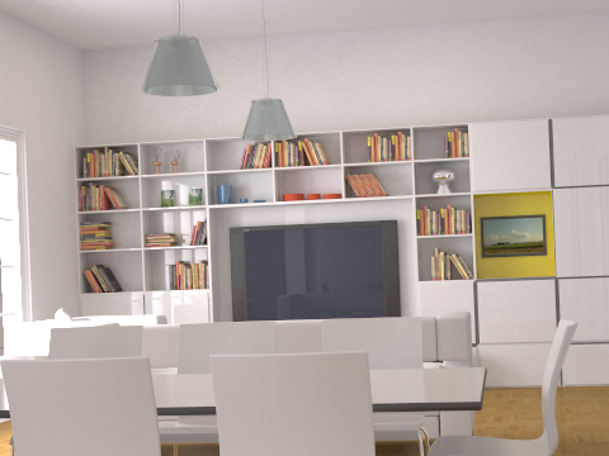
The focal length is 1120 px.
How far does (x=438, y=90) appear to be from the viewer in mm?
10952

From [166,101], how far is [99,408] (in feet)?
27.1

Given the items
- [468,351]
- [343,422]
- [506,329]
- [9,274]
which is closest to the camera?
[343,422]

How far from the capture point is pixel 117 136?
37.7 feet

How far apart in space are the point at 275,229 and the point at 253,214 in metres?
0.30

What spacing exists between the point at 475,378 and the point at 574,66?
23.0 feet

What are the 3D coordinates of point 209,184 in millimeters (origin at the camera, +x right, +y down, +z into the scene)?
(-926, -427, 11047)

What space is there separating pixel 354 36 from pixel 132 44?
2.24 m

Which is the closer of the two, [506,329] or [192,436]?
[192,436]

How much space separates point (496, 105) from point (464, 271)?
1655 mm

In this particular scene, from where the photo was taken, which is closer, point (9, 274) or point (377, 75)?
point (9, 274)

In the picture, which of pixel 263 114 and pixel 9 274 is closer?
pixel 263 114

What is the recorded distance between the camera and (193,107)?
37.3ft

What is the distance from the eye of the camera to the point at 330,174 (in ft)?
36.2

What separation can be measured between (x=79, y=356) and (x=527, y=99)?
6.48 metres

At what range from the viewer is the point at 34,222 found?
10.2 metres

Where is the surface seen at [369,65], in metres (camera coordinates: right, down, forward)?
(0.64, -1.59, 11.07)

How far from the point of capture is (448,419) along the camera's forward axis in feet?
21.9

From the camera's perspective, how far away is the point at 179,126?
1139 cm

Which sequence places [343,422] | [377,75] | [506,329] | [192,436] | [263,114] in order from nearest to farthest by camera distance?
[343,422]
[192,436]
[263,114]
[506,329]
[377,75]

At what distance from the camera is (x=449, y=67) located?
35.9 ft

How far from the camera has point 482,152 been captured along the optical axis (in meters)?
10.5

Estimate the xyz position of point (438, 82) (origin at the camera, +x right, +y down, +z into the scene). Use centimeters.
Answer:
(130, -141, 1095)
